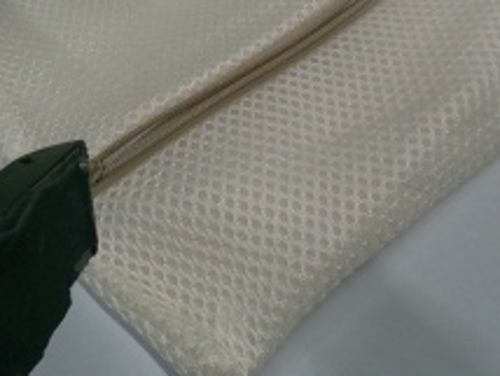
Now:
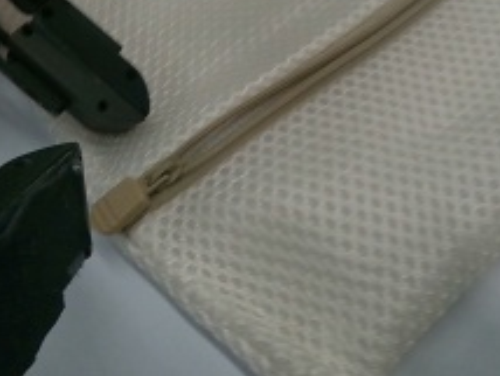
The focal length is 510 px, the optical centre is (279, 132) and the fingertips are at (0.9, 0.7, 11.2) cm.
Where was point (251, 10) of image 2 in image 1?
[178, 32]
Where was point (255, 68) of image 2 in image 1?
[176, 81]
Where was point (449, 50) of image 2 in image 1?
[350, 68]
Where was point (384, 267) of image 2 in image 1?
[274, 255]
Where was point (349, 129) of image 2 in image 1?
[254, 136]
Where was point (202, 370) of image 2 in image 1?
[109, 350]
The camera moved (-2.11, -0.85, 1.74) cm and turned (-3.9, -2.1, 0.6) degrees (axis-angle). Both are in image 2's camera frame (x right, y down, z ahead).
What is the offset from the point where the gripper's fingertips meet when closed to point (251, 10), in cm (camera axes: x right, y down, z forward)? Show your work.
Match in image 1: (178, 32)
Lens distortion: small
Corrected for the turn = (178, 32) rotated by (3.9, 2.1, -0.6) degrees = (195, -3)
Shift in x = 195 - 251 = -56 px
Pixels from centre = 195 - 279 = -84 px
Depth = (focal length * move right - pixels from centre * move ahead) / shift = (510 * (-2.11) - (-84) * 1.74) / (-56) = (-1076.1 - (-146.16)) / (-56) = -929.94 / (-56) = 16.6 cm
Right of the camera = (x - centre x) * depth / focal length = (251 - 279) * 16.6 / 510 = -0.9 cm
Down from the camera = (y - centre y) * depth / focal length = (10 - 132) * 16.6 / 510 = -4.0 cm
From the fingertips = (right, down, depth) - fingertips = (-0.9, -4.0, 16.6) - (0.9, 0.7, 11.2) = (-1.8, -4.7, 5.4) cm
Is that point where the fingertips would close? no
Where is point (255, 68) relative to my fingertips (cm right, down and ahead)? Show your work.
Match in image 1: (176, 81)
Lens distortion: small
Corrected for the turn = (176, 81) rotated by (3.9, 2.1, -0.6) degrees = (194, 47)
Shift in x = 194 - 255 = -61 px
Pixels from centre = 194 - 279 = -85 px
Depth = (focal length * move right - pixels from centre * move ahead) / shift = (510 * (-2.11) - (-85) * 1.74) / (-61) = (-1076.1 - (-147.9)) / (-61) = -928.2 / (-61) = 15.2 cm
Right of the camera = (x - centre x) * depth / focal length = (255 - 279) * 15.2 / 510 = -0.7 cm
Down from the camera = (y - centre y) * depth / focal length = (68 - 132) * 15.2 / 510 = -1.9 cm
From the fingertips = (right, down, depth) - fingertips = (-0.7, -1.9, 15.2) - (0.9, 0.7, 11.2) = (-1.6, -2.6, 4.0) cm
Is that point where the fingertips would close? no
